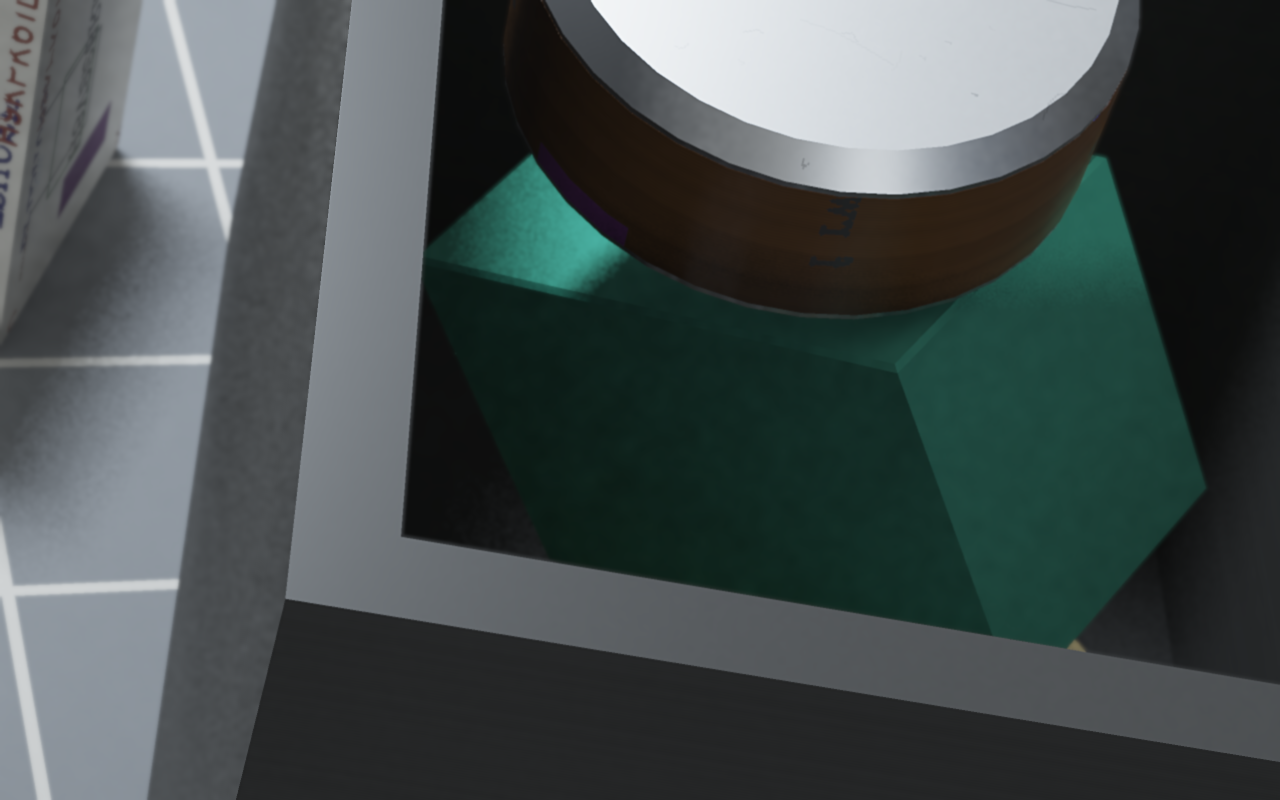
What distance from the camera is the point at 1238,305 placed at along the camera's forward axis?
62.4cm

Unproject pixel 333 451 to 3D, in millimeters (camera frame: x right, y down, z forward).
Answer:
(-29, 5, 304)

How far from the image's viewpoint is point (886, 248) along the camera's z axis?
0.43m

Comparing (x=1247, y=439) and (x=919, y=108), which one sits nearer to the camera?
(x=919, y=108)

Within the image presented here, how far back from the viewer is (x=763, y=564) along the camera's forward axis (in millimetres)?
500

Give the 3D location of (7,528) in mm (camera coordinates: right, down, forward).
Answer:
(-113, 23, 582)

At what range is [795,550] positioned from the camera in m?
0.49

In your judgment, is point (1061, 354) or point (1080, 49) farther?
point (1061, 354)

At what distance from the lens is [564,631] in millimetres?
295

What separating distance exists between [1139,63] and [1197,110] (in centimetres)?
1.7

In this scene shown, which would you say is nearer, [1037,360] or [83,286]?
[1037,360]

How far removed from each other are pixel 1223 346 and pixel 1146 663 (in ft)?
1.07

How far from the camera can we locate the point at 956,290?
44.2 centimetres

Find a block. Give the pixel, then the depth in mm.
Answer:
(828, 424), 463 mm

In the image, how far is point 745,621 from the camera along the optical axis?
301 millimetres

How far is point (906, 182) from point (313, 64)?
0.08 meters

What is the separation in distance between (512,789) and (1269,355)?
0.32 meters

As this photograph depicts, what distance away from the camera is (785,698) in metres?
0.30
